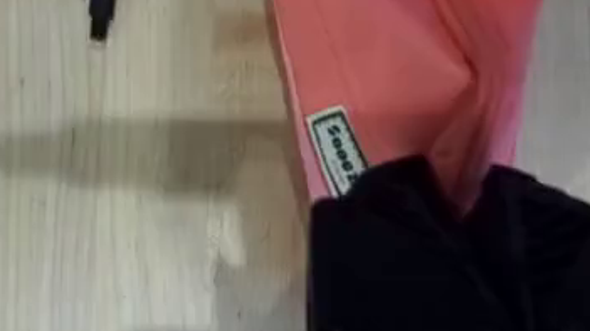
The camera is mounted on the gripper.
Can you see whether the spot at (x=118, y=220) or the pouch at (x=399, y=4) is farther from the camera?
the spot at (x=118, y=220)

For the small white label at (x=335, y=150) and the spot at (x=570, y=178), whose distance to the camera is larger?
the spot at (x=570, y=178)

Which one's nearer, the spot at (x=471, y=37) or the spot at (x=103, y=9)?
the spot at (x=471, y=37)

How far is the spot at (x=234, y=247) from where the picture was taken?
10.2 inches

